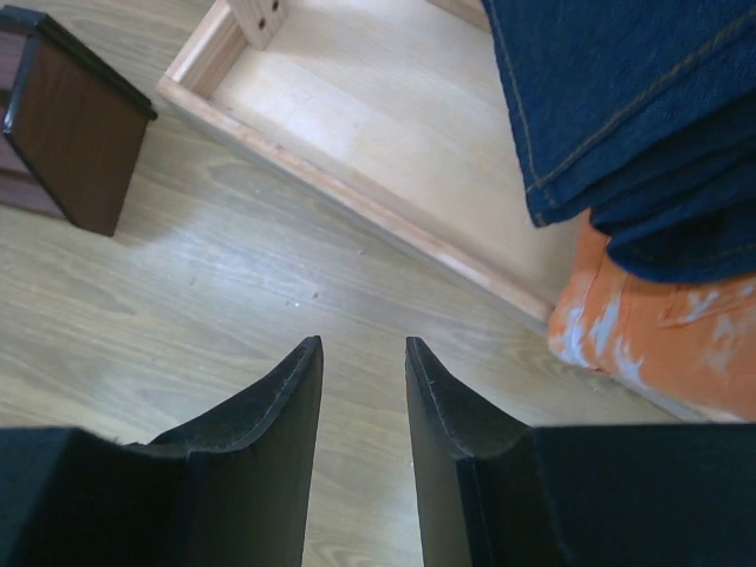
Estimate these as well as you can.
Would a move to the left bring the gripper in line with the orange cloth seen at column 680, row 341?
nope
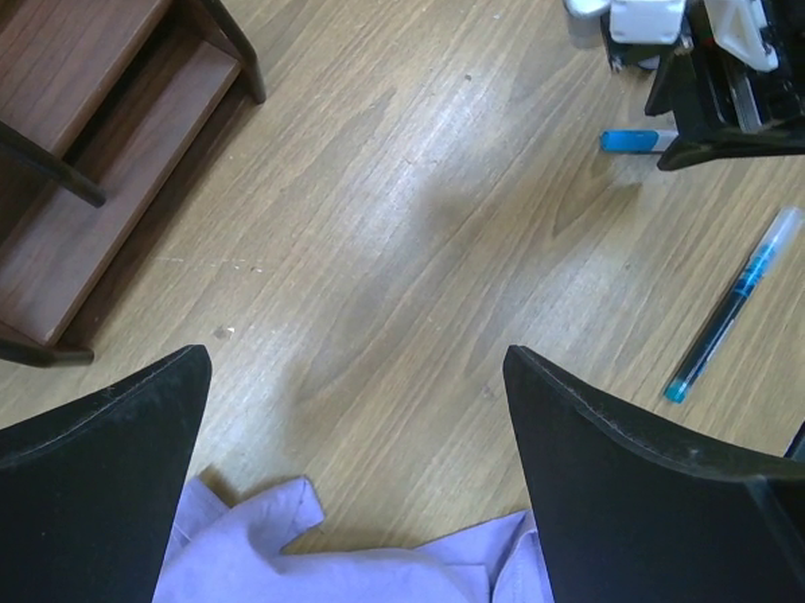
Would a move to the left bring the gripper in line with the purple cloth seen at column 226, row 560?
yep
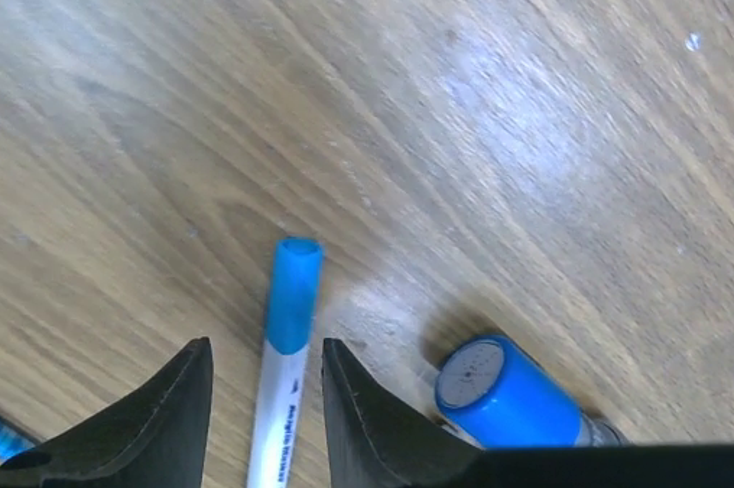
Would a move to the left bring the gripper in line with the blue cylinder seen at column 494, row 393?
nope
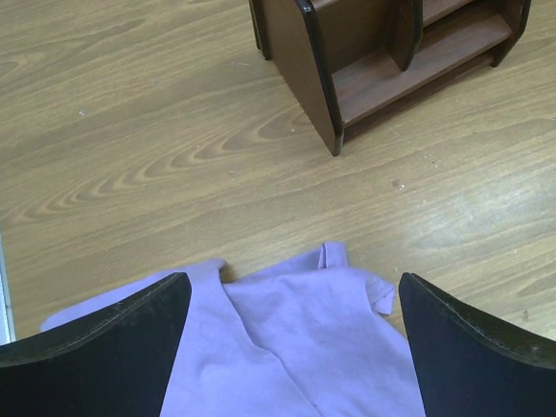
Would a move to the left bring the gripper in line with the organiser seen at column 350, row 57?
nope
